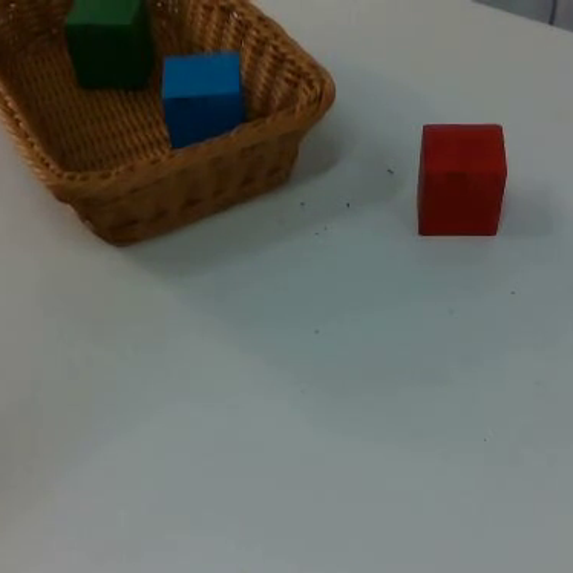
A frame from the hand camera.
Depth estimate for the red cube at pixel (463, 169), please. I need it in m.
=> 0.55 meters
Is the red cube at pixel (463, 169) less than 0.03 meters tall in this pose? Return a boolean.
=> false
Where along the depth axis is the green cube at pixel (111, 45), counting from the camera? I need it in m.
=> 0.67 meters
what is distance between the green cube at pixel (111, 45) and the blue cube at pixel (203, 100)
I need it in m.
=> 0.12 meters
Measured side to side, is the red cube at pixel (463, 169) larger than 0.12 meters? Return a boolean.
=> false
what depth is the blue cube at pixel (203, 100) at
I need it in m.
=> 0.59 meters
